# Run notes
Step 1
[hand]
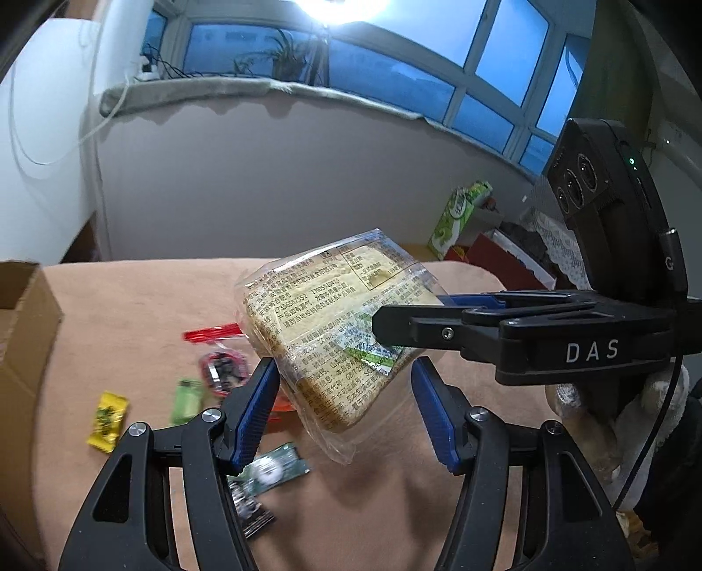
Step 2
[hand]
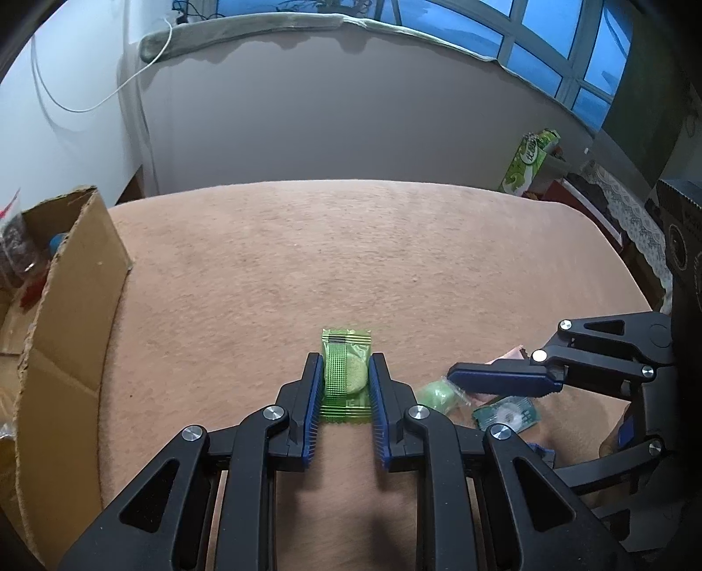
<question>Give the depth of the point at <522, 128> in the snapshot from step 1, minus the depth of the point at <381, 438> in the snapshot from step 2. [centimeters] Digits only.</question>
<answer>140.7</answer>
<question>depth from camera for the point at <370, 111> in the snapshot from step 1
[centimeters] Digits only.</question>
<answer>57.5</answer>
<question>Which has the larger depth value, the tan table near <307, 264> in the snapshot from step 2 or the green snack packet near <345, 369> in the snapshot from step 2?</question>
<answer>tan table</answer>
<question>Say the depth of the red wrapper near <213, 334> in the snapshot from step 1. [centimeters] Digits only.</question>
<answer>18.5</answer>
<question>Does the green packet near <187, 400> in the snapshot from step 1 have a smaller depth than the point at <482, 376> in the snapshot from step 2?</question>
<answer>no</answer>
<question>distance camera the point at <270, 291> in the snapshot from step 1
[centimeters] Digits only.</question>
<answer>12.3</answer>
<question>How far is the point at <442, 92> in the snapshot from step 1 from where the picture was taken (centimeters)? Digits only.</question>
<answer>124.6</answer>
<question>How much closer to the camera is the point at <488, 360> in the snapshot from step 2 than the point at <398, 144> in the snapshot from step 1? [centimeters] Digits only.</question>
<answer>52.2</answer>
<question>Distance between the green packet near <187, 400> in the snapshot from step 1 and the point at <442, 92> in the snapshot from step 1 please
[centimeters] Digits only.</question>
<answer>182.9</answer>
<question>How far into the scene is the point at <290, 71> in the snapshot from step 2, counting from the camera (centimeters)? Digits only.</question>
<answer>41.5</answer>
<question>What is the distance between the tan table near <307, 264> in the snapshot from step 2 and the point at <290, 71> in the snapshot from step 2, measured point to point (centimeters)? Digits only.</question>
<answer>51.6</answer>
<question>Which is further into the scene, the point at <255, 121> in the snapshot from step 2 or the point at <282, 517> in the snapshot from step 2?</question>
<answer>point at <255, 121> in the snapshot from step 2</answer>
